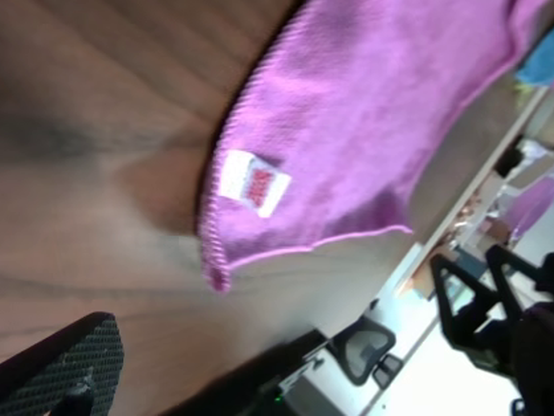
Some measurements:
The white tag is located 3.5 inches from the end effector's fingertips.
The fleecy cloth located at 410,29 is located 7.1 inches from the end effector's fingertips.
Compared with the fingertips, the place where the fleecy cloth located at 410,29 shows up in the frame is higher.
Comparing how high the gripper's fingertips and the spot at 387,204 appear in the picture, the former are lower.
